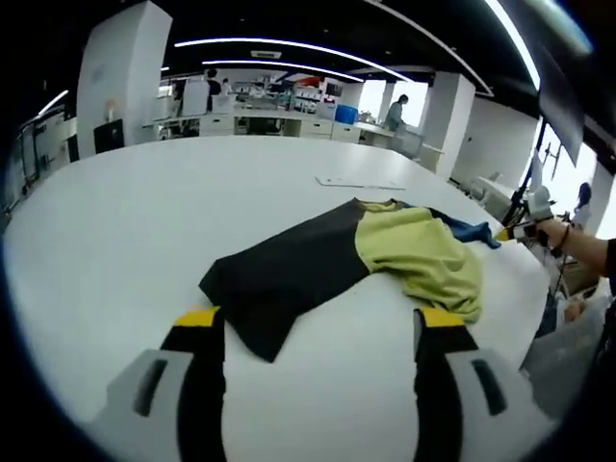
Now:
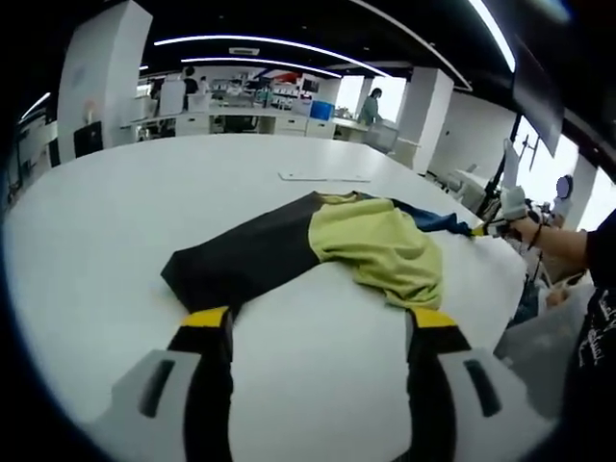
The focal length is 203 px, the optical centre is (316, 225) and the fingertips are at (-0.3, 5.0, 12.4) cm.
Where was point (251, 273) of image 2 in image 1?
[300, 284]
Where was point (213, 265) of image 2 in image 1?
[258, 274]
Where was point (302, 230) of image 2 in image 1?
[349, 239]
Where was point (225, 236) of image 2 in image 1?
[269, 243]
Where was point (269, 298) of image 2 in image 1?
[321, 310]
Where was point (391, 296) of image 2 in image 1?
[439, 308]
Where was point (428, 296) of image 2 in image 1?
[471, 308]
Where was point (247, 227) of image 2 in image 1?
[293, 234]
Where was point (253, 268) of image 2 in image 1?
[302, 278]
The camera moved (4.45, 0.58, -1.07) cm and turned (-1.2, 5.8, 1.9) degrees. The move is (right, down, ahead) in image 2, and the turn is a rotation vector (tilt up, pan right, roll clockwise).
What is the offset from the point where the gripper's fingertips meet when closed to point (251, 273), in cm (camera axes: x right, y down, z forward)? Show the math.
Match in image 1: (300, 284)
Lens distortion: too large to triangulate
Estimated depth ~ 24.8 cm
Right of the camera ~ -8.4 cm
Down from the camera ~ 6.2 cm
From the fingertips = (right, down, depth) - fingertips = (-8.4, 6.2, 24.8) - (-0.3, 5.0, 12.4) = (-8.1, 1.2, 12.4) cm
If I closed now, would that point be between the fingertips? no
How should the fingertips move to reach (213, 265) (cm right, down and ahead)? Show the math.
Match in image 1: (258, 274)
Lens distortion: too large to triangulate
Estimated depth ~ 24.0 cm
Right of the camera ~ -13.6 cm
Down from the camera ~ 5.2 cm
From the fingertips = (right, down, depth) - fingertips = (-13.6, 5.2, 24.0) - (-0.3, 5.0, 12.4) = (-13.3, 0.2, 11.6) cm
If I closed now, would that point be between the fingertips? no
